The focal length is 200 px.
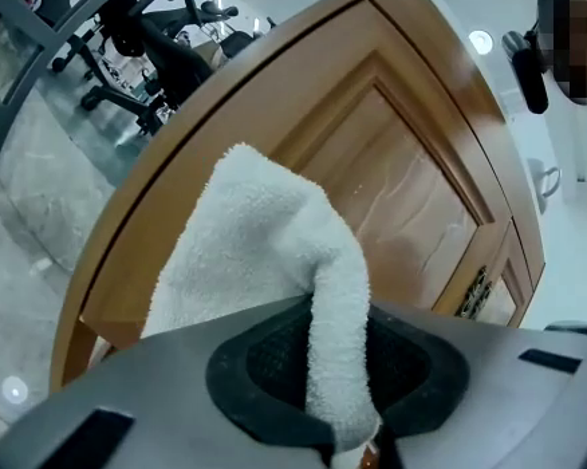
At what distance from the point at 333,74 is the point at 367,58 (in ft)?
0.104

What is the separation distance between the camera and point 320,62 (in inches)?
3.67

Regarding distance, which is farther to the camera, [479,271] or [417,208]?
[479,271]

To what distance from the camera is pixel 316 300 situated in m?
0.093

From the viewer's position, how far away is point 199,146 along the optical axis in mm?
94

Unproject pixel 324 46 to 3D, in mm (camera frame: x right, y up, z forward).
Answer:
(15, 115, 90)

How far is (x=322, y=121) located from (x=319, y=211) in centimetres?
5.5

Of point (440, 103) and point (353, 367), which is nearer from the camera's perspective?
point (353, 367)

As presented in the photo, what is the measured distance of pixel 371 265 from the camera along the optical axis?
0.447ft

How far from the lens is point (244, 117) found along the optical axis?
0.095 metres

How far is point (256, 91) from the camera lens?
0.092 meters

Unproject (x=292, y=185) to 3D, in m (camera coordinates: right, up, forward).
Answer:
(-0.001, 0.022, 0.092)

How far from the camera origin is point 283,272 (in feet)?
0.349

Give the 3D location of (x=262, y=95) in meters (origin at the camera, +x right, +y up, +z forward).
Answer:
(-0.020, 0.073, 0.093)

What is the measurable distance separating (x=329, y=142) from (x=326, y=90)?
3.2 centimetres

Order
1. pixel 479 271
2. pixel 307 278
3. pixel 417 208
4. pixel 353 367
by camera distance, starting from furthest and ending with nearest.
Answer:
pixel 479 271
pixel 417 208
pixel 307 278
pixel 353 367

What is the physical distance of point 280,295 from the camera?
110 mm

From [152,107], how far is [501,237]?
1.439m

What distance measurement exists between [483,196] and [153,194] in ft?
0.855

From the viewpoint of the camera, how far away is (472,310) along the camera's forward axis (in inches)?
6.70

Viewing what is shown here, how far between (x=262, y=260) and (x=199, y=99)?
0.089 metres

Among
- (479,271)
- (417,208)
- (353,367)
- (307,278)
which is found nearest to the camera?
(353,367)

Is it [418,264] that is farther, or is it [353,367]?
[418,264]
